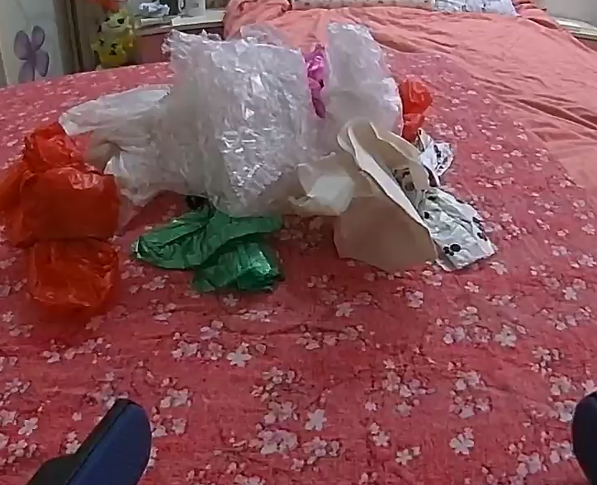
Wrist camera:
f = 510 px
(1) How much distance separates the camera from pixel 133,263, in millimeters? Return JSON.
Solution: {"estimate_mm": 294}
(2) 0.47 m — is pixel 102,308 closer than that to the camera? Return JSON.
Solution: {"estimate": true}
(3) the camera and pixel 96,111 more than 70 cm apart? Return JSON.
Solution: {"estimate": false}
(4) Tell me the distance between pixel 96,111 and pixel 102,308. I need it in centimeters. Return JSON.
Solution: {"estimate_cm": 18.1}
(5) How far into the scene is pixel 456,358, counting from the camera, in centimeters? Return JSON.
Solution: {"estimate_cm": 23.0}
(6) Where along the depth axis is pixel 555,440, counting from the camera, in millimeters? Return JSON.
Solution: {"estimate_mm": 189}
